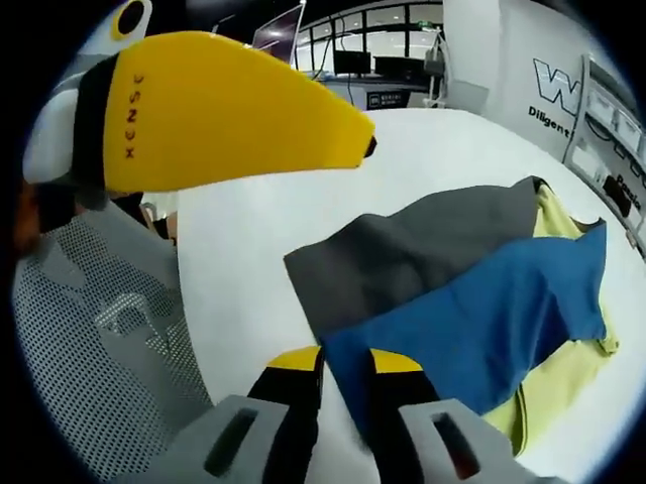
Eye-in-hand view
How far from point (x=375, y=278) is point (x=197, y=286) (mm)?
Around 149 mm.

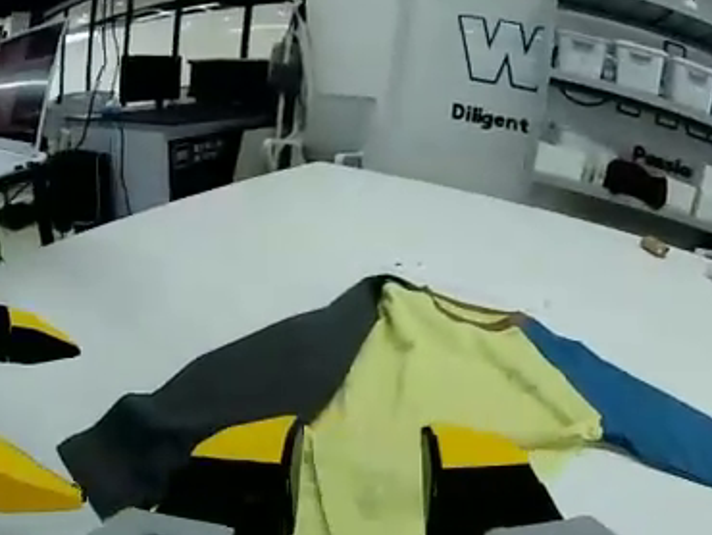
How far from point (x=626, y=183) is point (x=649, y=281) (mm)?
Around 1435 mm.

